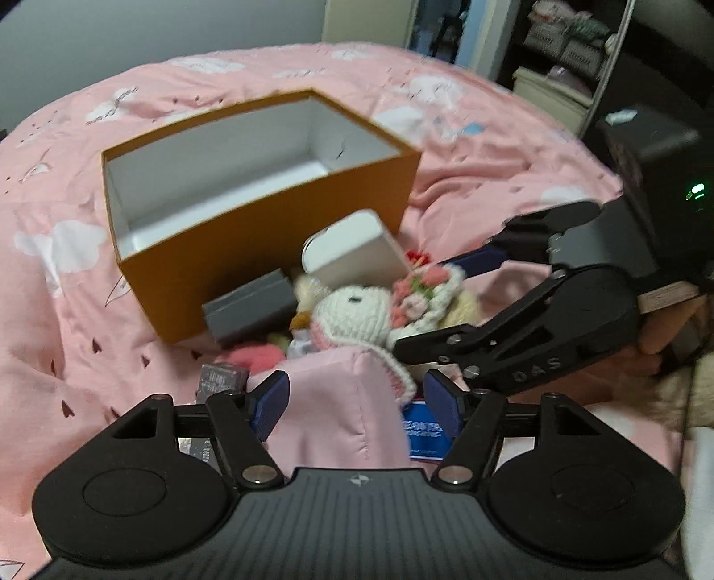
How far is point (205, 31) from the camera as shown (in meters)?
1.363

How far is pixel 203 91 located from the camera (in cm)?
60.9

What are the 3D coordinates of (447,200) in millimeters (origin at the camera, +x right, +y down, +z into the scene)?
(113, -125, 401)

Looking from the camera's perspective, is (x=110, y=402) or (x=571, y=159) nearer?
(x=110, y=402)

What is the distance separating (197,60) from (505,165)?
982mm

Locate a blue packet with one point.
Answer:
(422, 432)

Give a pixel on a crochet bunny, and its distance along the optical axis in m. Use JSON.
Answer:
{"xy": [352, 316], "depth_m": 0.214}

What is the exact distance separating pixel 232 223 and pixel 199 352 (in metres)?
0.138

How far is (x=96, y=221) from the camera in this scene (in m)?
0.320

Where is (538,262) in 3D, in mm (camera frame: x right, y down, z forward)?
(118, -23, 196)

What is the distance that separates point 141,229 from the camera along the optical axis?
35.7 centimetres

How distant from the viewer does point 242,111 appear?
355mm

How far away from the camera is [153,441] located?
63 mm

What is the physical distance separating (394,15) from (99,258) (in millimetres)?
2704

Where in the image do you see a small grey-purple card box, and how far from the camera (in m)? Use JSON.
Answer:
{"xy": [221, 379], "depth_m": 0.190}

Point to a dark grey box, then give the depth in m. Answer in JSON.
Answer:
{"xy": [250, 309], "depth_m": 0.250}

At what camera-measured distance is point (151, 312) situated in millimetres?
229

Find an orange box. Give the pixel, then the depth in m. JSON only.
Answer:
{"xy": [267, 249], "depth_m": 0.270}

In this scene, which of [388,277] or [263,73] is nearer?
[388,277]

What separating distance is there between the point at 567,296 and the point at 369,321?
121 mm

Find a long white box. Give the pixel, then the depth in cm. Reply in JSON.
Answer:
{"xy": [352, 249], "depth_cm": 21.7}

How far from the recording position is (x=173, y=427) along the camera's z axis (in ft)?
0.238

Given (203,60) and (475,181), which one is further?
(203,60)
